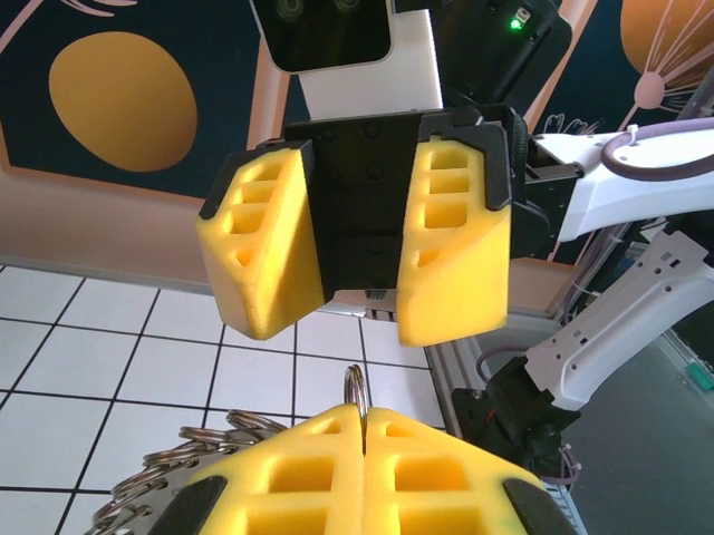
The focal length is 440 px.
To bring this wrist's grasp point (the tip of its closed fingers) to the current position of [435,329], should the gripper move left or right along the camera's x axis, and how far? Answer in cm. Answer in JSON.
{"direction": "right", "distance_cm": 1.7}

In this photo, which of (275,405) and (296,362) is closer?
(275,405)

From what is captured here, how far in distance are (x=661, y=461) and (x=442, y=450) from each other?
0.727 m

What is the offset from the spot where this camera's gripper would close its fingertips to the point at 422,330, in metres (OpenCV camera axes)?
(0.014, -0.021, 0.006)

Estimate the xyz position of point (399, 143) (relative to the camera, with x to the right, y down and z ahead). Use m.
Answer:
(0.016, -0.045, 0.156)

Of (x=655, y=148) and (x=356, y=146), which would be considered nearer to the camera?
(x=356, y=146)

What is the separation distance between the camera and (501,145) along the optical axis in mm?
126

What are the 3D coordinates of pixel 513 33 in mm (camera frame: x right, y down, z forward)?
(72, -107, 198)

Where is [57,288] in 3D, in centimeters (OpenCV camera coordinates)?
(-40.0, 2.4, 58.9)

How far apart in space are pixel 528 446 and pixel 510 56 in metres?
0.408

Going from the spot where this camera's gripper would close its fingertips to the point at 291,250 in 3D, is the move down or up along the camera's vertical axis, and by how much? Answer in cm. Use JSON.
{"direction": "up", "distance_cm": 4.0}

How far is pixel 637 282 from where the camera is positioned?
0.405 meters

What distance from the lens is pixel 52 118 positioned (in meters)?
0.567

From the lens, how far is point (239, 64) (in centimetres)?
54.8

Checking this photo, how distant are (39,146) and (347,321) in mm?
491

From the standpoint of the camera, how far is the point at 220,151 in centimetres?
61.4

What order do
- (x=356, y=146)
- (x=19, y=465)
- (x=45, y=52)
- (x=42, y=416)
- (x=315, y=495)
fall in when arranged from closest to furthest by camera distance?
(x=315, y=495)
(x=356, y=146)
(x=19, y=465)
(x=42, y=416)
(x=45, y=52)

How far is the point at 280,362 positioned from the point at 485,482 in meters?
0.546

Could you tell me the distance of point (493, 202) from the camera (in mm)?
108

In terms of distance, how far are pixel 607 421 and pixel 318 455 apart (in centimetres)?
72.4

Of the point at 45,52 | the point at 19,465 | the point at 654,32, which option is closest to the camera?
the point at 19,465

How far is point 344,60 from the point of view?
0.147m

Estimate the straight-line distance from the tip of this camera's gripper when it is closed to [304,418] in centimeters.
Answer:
46.2

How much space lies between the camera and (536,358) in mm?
470

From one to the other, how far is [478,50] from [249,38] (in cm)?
42.0

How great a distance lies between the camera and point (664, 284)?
0.385 m
